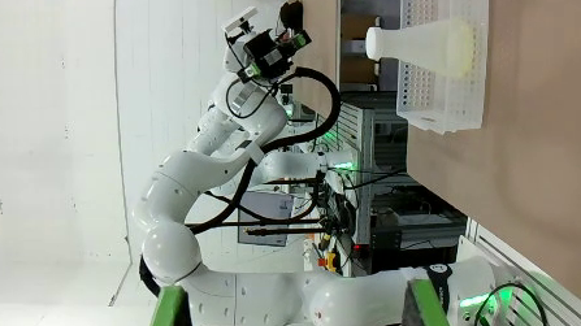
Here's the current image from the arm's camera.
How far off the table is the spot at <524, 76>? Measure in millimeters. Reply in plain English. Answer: Measured up from the table, the spot at <524, 76> is at 0 millimetres.
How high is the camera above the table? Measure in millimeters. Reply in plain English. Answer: The lens's height over the table is 414 millimetres.
